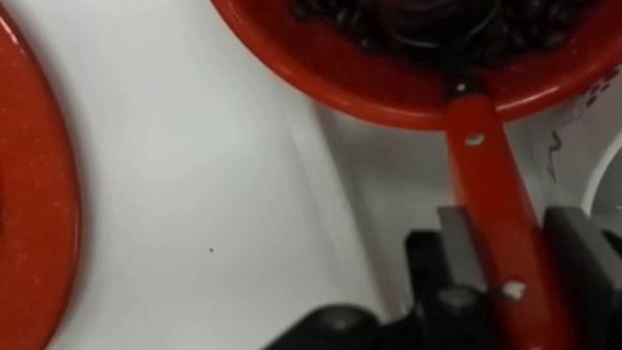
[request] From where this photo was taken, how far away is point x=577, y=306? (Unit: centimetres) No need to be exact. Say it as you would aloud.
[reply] Fifteen centimetres.
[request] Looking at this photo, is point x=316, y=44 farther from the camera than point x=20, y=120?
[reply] No.
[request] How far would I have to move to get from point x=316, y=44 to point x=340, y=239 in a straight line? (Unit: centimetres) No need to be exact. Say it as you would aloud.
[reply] Nine centimetres.
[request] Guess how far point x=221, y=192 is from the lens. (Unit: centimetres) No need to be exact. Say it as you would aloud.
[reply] Thirty-four centimetres.
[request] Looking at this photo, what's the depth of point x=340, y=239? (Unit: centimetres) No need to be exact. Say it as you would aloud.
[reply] Thirty-two centimetres.
